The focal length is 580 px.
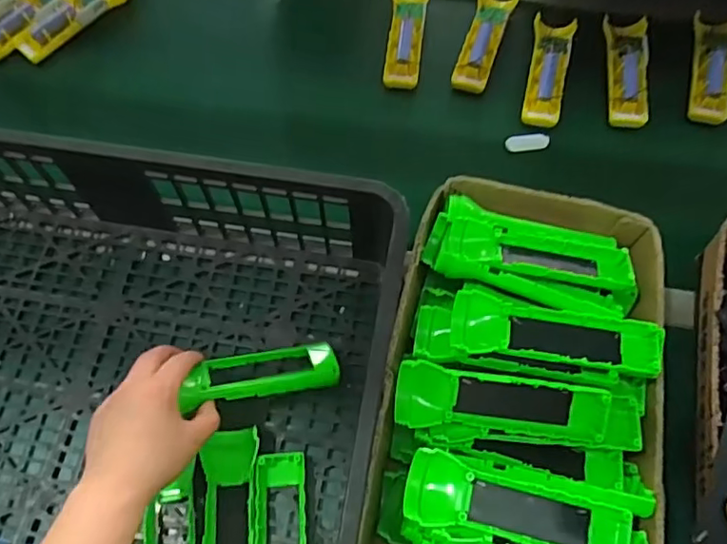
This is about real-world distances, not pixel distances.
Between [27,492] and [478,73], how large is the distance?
67.4cm

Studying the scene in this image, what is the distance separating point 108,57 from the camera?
0.817 metres

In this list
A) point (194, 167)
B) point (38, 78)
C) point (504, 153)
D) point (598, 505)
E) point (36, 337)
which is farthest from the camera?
point (38, 78)

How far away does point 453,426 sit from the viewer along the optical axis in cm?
46.3

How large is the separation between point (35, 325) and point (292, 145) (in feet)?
1.193

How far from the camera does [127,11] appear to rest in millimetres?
838

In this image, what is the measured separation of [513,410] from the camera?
2.068 ft

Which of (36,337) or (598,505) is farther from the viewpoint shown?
(36,337)

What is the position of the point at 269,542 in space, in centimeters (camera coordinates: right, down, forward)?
(-8.2, 23.6, 50.7)

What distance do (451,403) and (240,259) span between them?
287 mm

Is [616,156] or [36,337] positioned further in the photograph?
[616,156]

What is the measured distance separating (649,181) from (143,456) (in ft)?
2.100

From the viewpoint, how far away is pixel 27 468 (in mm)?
542

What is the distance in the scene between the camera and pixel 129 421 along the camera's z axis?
418mm

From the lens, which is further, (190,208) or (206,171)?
(190,208)

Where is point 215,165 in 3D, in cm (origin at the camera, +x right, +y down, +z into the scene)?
(-13.3, -9.5, 52.5)

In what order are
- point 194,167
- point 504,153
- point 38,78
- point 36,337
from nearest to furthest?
point 194,167 → point 36,337 → point 504,153 → point 38,78

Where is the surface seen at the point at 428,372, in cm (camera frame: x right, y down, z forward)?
(5.2, 8.1, 46.8)

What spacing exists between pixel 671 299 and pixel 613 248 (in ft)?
0.394

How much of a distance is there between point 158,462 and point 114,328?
23.2cm

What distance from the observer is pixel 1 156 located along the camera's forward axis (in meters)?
0.576

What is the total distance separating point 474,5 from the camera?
795mm

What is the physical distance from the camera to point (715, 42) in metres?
0.743
